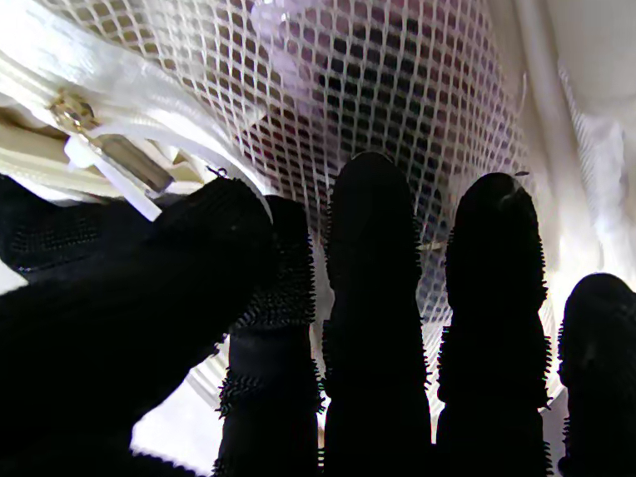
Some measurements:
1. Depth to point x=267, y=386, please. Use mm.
99 millimeters
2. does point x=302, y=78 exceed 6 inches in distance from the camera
No
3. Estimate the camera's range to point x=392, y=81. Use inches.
4.1 inches
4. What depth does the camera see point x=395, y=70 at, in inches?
4.0 inches
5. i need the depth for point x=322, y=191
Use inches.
4.7 inches
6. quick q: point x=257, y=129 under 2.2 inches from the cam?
No
